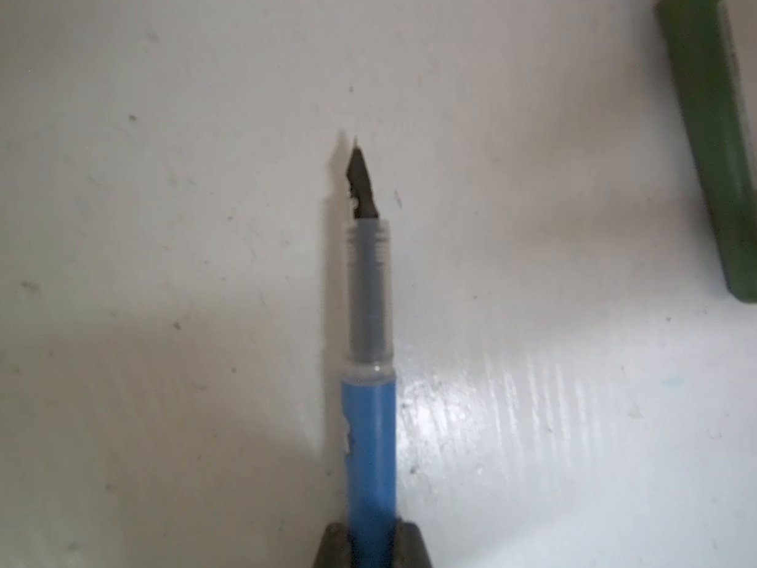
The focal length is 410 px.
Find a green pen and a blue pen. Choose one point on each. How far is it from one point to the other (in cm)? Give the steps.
Green pen: pixel (692, 17), depth ≈ 9.4 cm
Blue pen: pixel (368, 377), depth ≈ 8.8 cm
Difference across the image ≈ 10.6 cm
Depth difference = 9.4 − 8.8 = 0.6 cm
Straight-line distance = √(difference across the image² + depth difference²) = √(10.6² + 0.6²) = 10.6 cm
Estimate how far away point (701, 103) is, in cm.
9.9
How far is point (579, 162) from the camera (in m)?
0.098
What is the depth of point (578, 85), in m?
0.096
